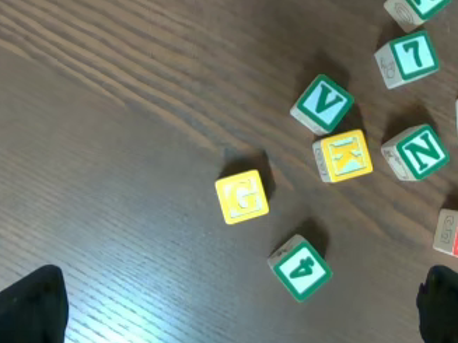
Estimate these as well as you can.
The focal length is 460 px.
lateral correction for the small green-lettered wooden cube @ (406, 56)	right
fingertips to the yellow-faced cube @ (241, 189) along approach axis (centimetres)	18.5
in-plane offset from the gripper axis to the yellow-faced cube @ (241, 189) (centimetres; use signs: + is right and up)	0.1, -9.6
